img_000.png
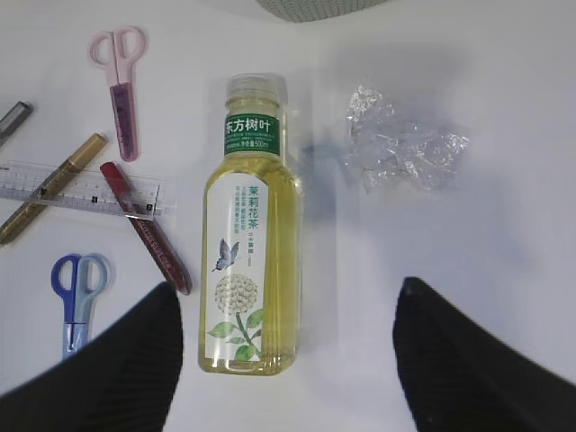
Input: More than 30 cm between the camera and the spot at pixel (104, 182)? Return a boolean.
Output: True
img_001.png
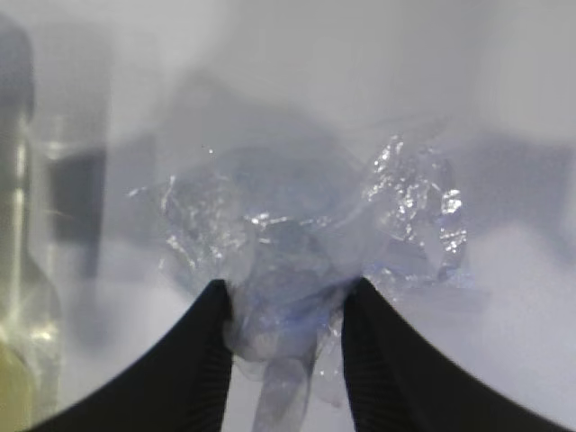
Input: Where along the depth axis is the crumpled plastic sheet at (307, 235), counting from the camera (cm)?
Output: 12.8
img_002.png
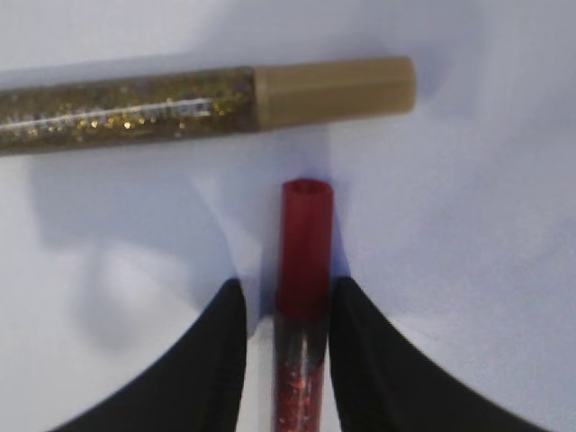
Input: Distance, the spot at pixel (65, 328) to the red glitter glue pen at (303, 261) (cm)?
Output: 7.3
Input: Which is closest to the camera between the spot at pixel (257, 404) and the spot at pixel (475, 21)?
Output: spot at pixel (475, 21)
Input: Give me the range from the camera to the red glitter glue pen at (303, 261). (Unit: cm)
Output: 10.4
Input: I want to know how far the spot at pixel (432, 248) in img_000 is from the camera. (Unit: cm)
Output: 31.8
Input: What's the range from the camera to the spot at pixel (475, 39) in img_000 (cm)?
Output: 33.2
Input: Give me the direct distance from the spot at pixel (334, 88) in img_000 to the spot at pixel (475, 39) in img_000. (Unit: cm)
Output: 11.0
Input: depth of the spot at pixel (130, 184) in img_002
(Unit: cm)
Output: 10.9
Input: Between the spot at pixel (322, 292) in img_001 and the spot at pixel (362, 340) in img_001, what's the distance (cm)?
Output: 2.1
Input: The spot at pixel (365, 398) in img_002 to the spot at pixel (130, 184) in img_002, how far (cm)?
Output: 7.2
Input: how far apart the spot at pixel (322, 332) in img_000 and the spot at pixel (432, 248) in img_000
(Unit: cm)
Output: 10.1
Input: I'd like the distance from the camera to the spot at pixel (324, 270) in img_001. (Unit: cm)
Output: 12.2
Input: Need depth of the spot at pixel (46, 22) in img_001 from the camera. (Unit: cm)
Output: 12.2
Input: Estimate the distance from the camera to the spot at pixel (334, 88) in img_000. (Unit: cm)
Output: 35.1
